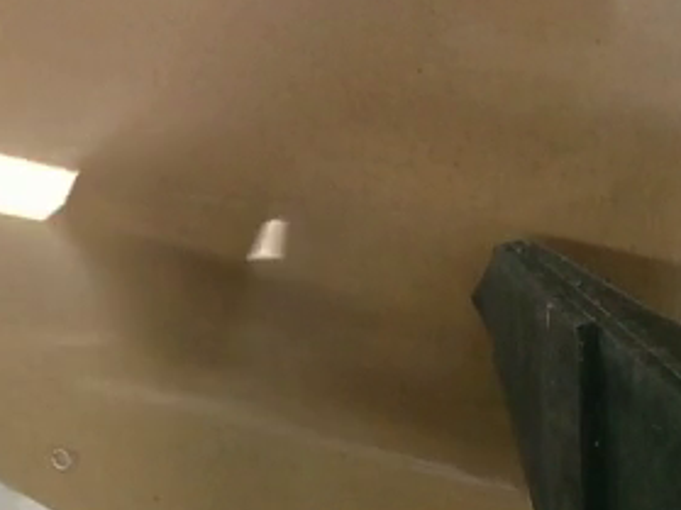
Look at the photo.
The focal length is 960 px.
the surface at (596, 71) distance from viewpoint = 15 cm
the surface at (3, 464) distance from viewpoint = 21 cm
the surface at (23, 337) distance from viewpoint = 19 cm
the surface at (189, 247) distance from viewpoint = 18 cm
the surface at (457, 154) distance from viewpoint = 16 cm
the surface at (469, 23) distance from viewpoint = 15 cm
